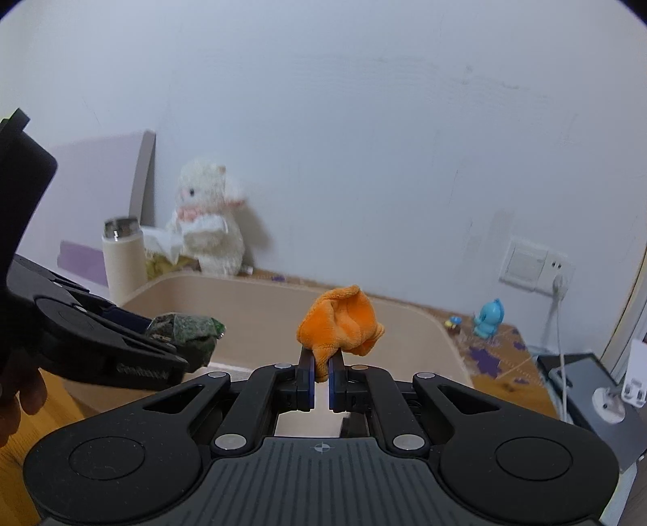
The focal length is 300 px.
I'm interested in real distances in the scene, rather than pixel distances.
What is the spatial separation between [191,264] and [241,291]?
21.8 centimetres

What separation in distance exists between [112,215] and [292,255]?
45.3 cm

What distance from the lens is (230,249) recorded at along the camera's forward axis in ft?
1.785

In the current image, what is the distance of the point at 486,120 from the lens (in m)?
0.417

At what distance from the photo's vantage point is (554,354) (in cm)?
51.0

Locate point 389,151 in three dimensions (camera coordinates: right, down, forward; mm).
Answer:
(120, -234, 486)

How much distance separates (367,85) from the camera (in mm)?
446

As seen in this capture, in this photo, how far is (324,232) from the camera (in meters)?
0.575

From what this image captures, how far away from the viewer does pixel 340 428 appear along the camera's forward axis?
11.33 inches

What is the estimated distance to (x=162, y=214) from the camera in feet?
2.129

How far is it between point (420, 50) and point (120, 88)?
72.4cm

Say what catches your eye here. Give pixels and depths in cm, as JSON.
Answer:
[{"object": "orange plush cloth", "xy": [342, 320], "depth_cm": 13.8}]

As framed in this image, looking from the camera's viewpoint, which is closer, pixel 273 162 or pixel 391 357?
pixel 391 357

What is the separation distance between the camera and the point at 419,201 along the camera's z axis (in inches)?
20.01

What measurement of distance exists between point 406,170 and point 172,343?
463mm

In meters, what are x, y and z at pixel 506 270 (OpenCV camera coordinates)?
(0.360, -0.028, 0.508)

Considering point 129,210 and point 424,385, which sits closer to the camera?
point 424,385
